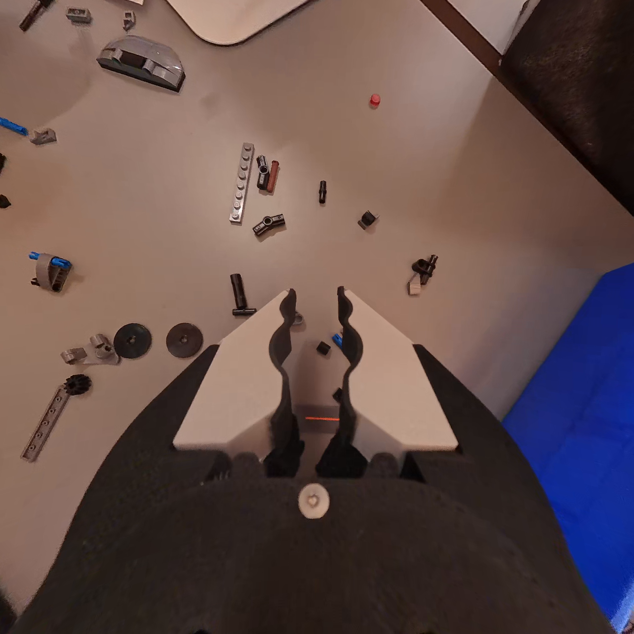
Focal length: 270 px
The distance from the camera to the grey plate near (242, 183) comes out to 19.9 cm.
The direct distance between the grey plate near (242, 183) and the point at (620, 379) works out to 25.4 cm.
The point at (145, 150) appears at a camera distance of 20.5 cm.
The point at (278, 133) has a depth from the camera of 21.2 cm.
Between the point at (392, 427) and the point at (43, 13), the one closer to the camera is the point at (392, 427).
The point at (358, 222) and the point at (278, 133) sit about 9.7 cm from each other.
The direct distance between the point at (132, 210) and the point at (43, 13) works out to 18.9 cm.
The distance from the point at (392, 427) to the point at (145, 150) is 25.7 cm.
